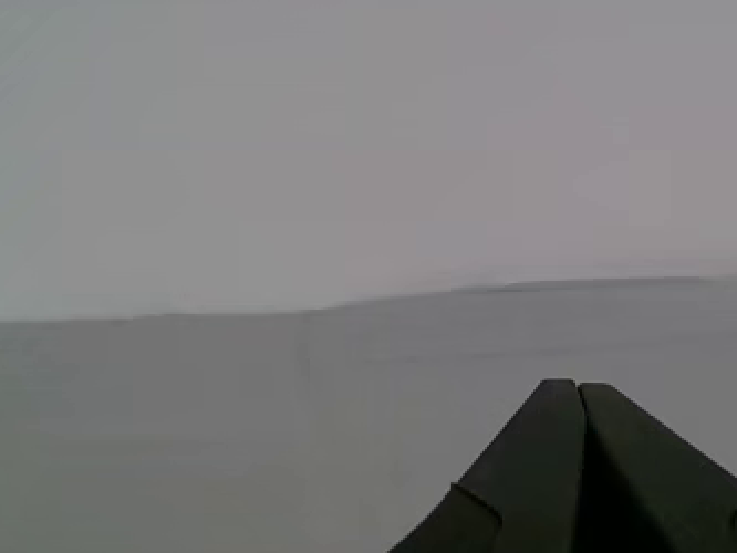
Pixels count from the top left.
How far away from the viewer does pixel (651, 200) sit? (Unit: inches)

~20.3 inches

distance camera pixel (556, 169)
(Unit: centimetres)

~51.2 centimetres

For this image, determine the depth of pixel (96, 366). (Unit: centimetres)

~58.9 centimetres

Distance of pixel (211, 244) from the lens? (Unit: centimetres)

~57.8 centimetres

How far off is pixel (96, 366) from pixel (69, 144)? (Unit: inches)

~5.6 inches

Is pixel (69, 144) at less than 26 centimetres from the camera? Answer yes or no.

no

